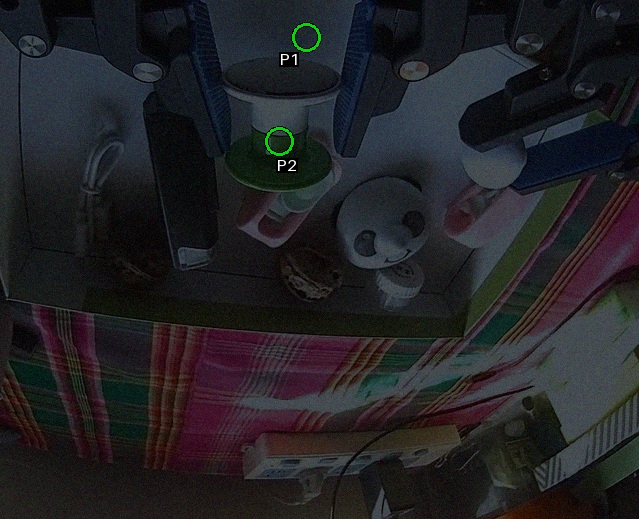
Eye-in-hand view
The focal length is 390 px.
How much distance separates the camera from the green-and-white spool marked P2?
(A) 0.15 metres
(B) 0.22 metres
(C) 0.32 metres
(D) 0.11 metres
(D) 0.11 metres
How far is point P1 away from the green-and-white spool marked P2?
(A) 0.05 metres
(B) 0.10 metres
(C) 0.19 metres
(A) 0.05 metres
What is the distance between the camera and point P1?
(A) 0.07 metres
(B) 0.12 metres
(B) 0.12 metres
